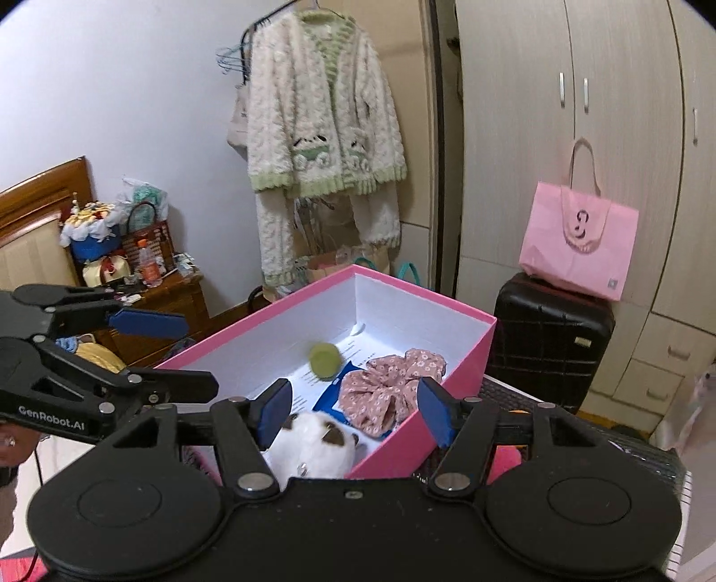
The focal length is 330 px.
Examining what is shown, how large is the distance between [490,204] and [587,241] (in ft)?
1.120

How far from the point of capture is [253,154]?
33.79 inches

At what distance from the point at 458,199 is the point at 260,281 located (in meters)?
1.069

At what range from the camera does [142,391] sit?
12.8 cm

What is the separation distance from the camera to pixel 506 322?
2.823 ft

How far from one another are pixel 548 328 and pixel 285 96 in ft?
3.195

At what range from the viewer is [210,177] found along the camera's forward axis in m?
1.328

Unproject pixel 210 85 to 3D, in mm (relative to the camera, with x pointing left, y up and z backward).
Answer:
(630, 1002, -1130)

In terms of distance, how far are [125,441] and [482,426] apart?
0.093 metres

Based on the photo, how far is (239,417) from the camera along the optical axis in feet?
0.287

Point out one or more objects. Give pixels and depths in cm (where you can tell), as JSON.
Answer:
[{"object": "pink box", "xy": [483, 334]}, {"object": "pink floral scrunchie", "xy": [389, 380], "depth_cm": 33.9}, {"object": "white plush toy", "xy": [313, 447], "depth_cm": 24.6}, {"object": "pink tote bag", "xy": [580, 237], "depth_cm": 71.6}, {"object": "hanging cardigan", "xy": [321, 129], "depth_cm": 89.8}, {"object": "green ball", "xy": [324, 358], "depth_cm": 39.9}]

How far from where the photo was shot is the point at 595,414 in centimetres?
98.5

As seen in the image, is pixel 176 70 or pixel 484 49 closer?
pixel 484 49

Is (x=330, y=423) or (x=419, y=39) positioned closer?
(x=330, y=423)

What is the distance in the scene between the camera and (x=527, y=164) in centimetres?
81.3

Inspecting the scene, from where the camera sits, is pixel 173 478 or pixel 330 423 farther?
pixel 330 423

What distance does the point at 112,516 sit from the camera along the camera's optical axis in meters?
0.038

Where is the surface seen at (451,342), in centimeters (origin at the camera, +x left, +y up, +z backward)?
(-11.2, -3.5, -36.8)
